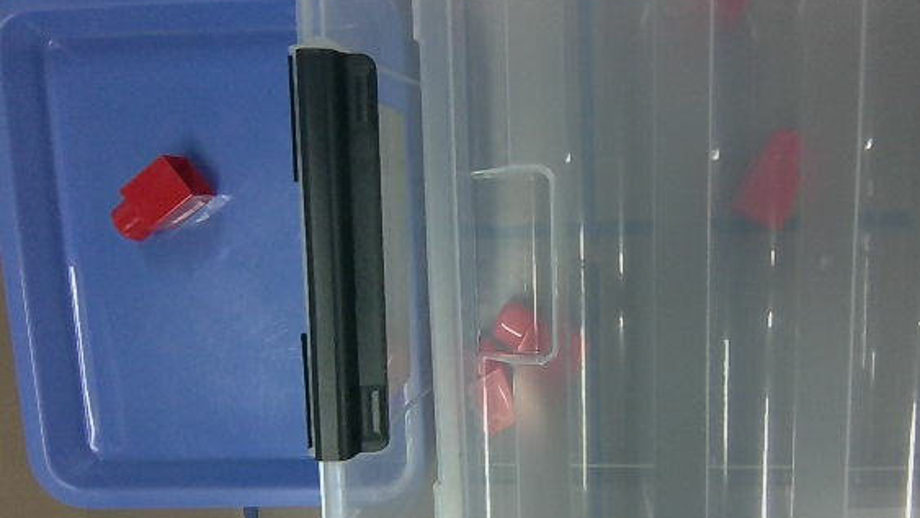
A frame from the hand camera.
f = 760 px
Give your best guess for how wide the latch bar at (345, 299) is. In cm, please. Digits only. 3.1
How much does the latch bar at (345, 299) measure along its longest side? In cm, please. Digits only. 16.9
